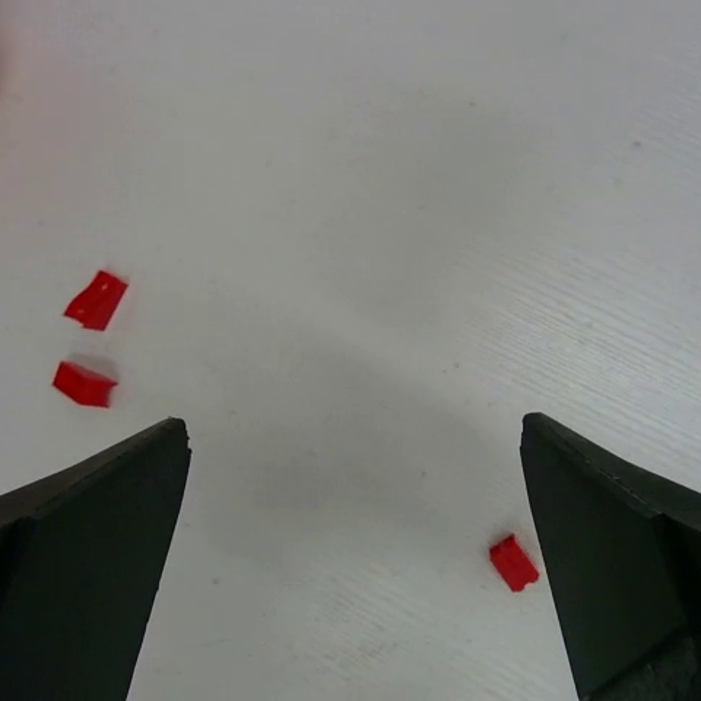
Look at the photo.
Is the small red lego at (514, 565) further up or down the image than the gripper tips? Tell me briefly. The small red lego at (514, 565) is further down in the image.
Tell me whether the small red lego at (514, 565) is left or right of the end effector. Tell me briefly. My answer: right.
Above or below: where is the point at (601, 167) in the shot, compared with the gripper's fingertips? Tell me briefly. The point at (601, 167) appears above the gripper's fingertips in the shot.
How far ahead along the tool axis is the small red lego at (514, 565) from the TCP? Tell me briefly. The small red lego at (514, 565) is 19mm ahead.
